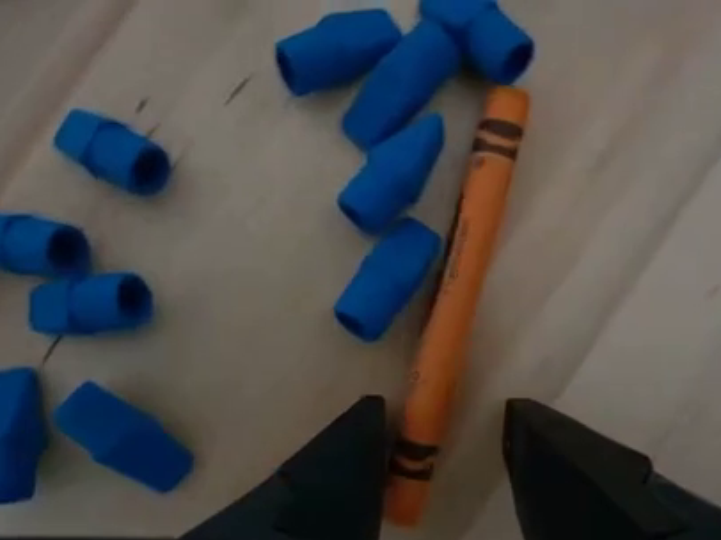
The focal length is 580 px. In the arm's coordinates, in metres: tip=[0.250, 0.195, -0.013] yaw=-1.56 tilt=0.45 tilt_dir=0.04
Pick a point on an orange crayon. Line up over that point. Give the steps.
Orange crayon: at (443, 352)
Going straight down, the gripper lands at: (458, 425)
Gap right in the picture ≈ -0.004 m
Gap up in the picture ≈ 0.013 m
Picture right, in the arm's axes = (cos(yaw), sin(yaw)) = (cos(-1.56), sin(-1.56)) = (0.011, -1.000)
Picture up, in the arm's axes = (-sin(yaw), cos(yaw)) = (1.000, 0.011)
Move = gap right · picture right + gap up · picture up = -0.004 · (0.011, -1.000) + 0.013 · (1.000, 0.011) = (0.013, 0.004) m
Goal = tip + move = (0.250, 0.195) + (0.013, 0.004) = (0.263, 0.199) m
Distance to move = √(0.013² + 0.004²) = 0.014 m
Lined up before the move (within 0.02 m)? 0.014 < 0.02, so yes
